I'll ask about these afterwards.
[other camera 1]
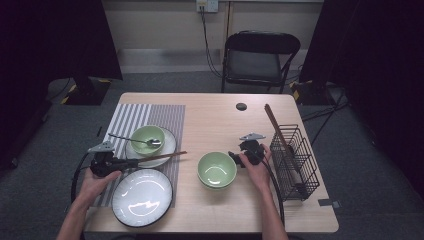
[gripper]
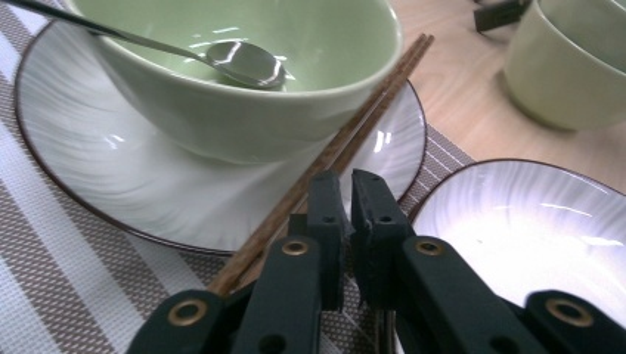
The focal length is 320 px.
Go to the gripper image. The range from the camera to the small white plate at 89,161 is 13.0 centimetres.
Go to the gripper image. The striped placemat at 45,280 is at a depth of 11.3 centimetres.
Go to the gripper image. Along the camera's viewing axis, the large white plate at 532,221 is 16.4 centimetres out.
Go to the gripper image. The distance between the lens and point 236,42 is 17.9 centimetres.
